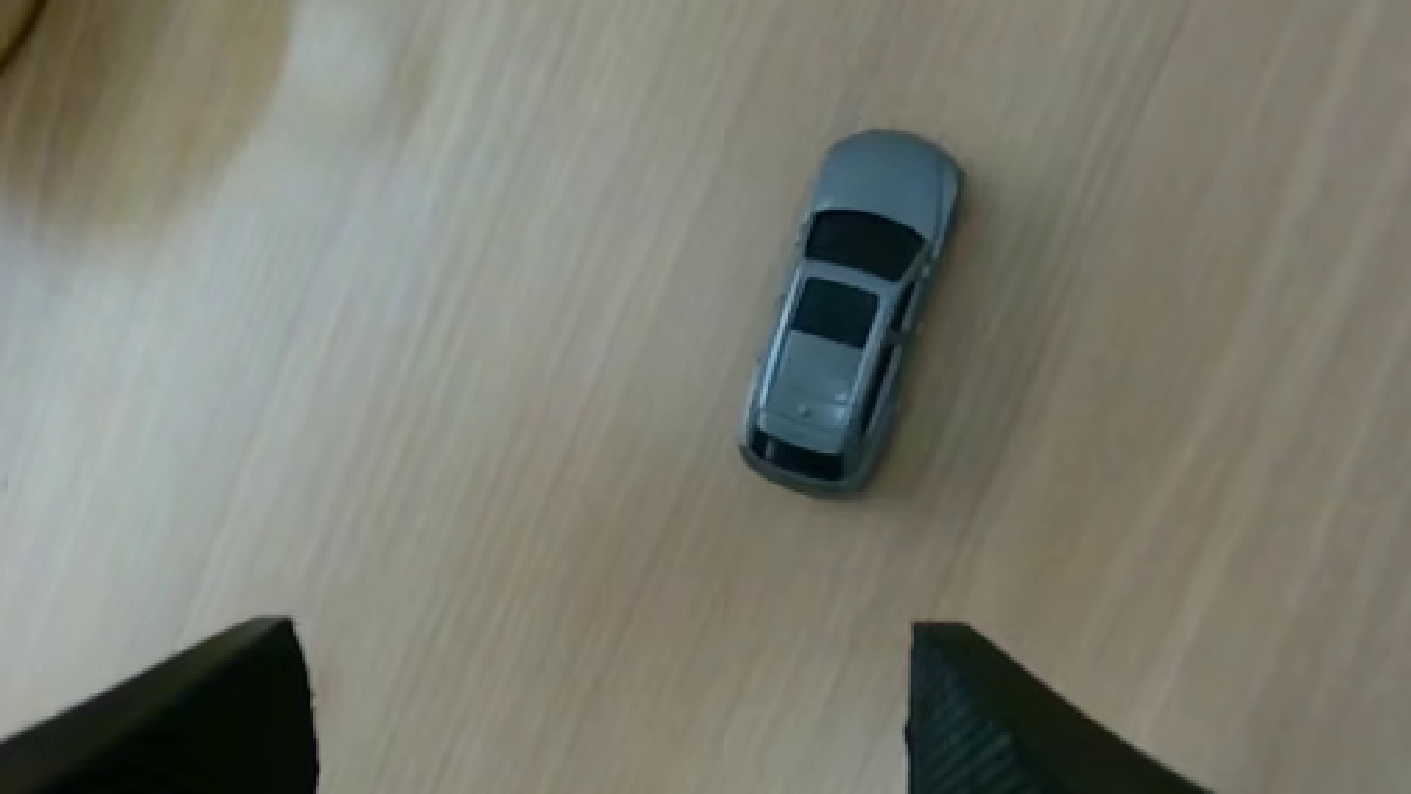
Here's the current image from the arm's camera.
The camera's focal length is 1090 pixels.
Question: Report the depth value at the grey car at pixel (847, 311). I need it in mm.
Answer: 186

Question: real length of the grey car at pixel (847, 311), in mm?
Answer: 66

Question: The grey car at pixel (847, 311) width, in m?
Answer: 0.023

